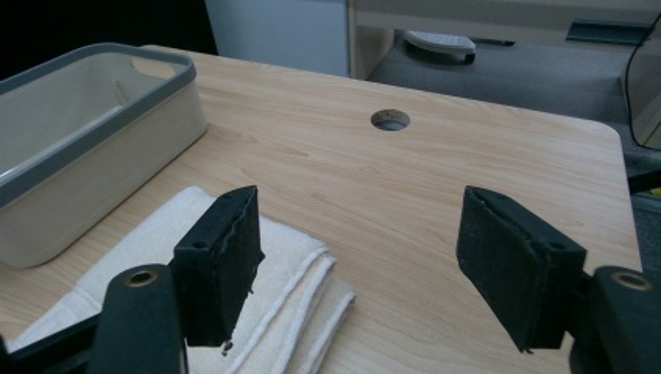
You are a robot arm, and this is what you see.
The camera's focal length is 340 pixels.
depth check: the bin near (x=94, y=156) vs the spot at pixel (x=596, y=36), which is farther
Between the bin near (x=94, y=156) and the spot at pixel (x=596, y=36), the greater distance from the camera belongs to the spot at pixel (x=596, y=36).

